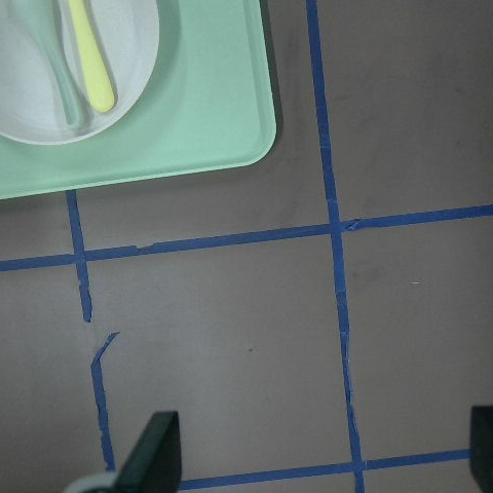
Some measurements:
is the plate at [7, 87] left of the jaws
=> yes
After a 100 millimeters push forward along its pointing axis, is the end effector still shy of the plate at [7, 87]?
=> yes
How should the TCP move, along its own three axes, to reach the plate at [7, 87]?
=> 267 millimeters to the left, then 174 millimeters up, then 286 millimeters forward
